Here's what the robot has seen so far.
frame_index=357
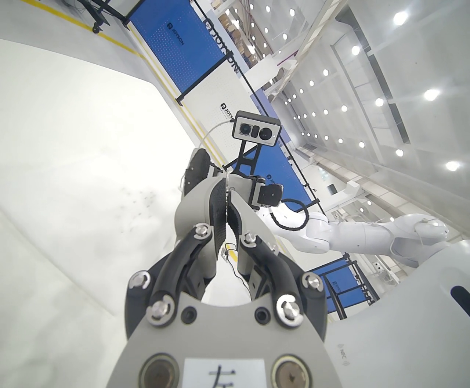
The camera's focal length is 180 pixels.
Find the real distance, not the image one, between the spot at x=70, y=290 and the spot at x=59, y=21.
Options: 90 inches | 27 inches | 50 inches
90 inches
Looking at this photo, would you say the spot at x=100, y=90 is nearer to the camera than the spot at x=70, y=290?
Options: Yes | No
No
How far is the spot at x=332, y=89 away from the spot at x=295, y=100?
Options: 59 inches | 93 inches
59 inches
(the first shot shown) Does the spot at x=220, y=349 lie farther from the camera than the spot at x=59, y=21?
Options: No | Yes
No
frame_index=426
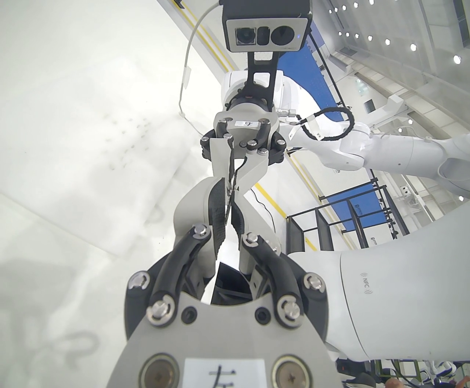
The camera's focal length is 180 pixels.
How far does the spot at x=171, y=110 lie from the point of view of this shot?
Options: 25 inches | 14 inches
14 inches
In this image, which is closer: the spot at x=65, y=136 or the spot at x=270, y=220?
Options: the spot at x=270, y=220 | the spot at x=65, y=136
the spot at x=65, y=136
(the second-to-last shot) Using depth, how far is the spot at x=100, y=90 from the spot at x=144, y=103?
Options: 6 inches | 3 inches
6 inches
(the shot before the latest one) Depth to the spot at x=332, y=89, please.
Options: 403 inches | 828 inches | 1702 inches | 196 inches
196 inches
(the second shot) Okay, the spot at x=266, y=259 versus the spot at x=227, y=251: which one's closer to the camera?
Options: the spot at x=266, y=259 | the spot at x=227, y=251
the spot at x=266, y=259
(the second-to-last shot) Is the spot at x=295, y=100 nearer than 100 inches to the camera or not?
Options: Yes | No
No
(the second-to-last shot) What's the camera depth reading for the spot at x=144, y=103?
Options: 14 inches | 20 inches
20 inches
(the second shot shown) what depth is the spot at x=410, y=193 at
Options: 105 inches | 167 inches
167 inches
